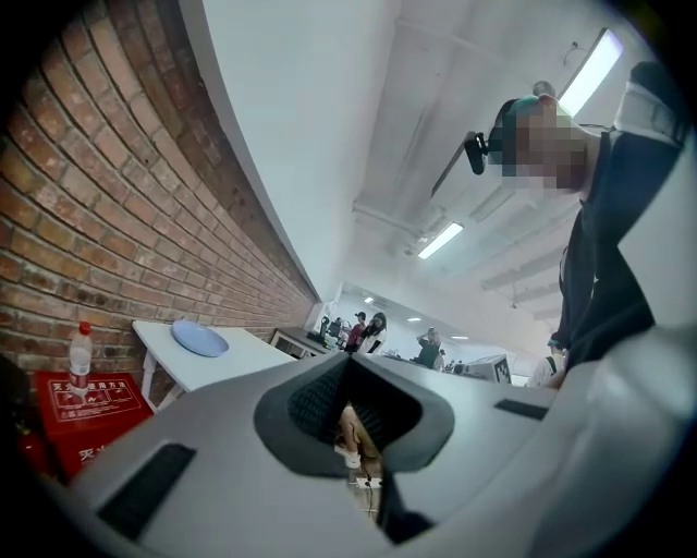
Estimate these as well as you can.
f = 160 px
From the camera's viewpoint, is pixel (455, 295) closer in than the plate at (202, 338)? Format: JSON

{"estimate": false}

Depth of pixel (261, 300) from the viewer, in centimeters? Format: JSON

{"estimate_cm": 123.9}

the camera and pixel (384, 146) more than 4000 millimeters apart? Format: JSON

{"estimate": false}

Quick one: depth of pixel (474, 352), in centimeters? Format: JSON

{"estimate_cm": 380.4}

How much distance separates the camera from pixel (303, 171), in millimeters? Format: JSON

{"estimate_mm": 782}

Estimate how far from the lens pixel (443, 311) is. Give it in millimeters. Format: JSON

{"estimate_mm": 3793}

